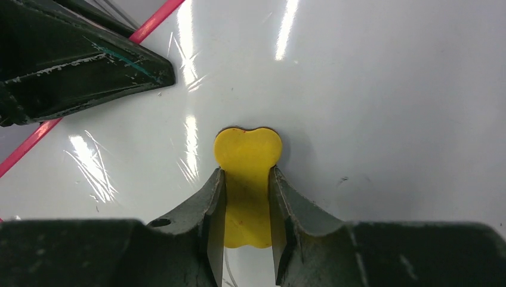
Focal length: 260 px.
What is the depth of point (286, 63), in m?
0.147
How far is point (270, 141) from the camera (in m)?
0.137
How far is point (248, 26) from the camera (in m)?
0.144
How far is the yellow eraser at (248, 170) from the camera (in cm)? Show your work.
Real span ≈ 6.6 cm
Opposite edges: (248, 130), (248, 244)
Apparent span = 244 - 130 = 114 px
Depth = focal length * real span / apparent span = 260 * 6.6 / 114 = 15.1 cm
